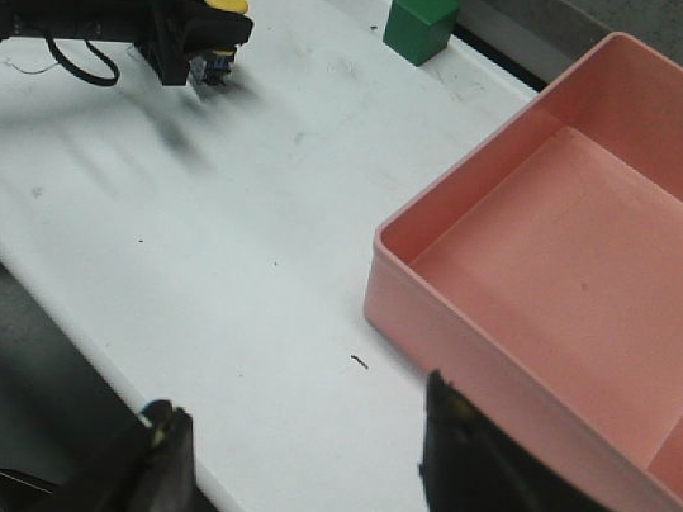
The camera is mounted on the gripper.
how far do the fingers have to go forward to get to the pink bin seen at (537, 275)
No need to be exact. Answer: 15 in
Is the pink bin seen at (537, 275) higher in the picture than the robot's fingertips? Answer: Yes
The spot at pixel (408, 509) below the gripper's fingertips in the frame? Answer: Yes
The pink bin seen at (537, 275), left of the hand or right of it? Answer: Right
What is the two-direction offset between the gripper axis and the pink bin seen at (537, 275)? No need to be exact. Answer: Right 8 in, down 4 in
